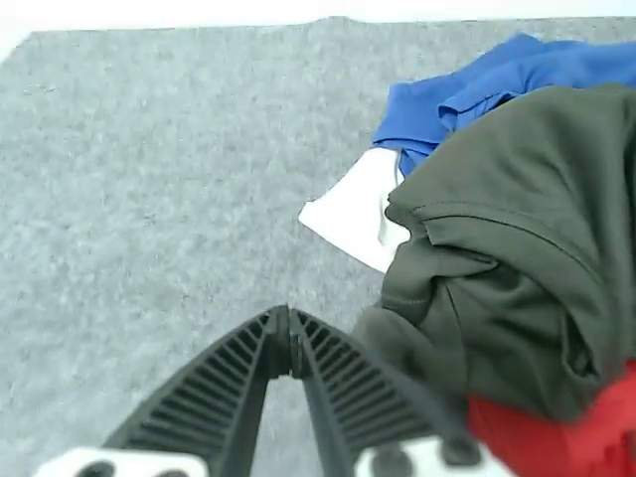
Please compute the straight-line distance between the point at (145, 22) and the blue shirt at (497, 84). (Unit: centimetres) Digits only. 41.1
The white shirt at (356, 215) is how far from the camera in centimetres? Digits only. 31.8
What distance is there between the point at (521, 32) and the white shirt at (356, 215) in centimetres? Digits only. 25.7
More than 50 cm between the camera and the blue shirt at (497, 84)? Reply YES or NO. NO.
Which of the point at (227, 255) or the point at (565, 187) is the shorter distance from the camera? point at (565, 187)
